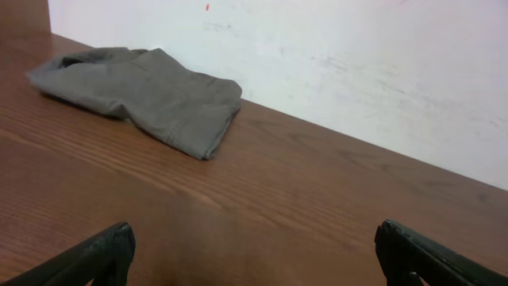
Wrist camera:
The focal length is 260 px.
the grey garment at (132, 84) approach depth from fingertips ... 35.5cm
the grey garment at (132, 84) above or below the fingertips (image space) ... above
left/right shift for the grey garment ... left 20.4cm
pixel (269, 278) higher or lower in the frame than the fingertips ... lower
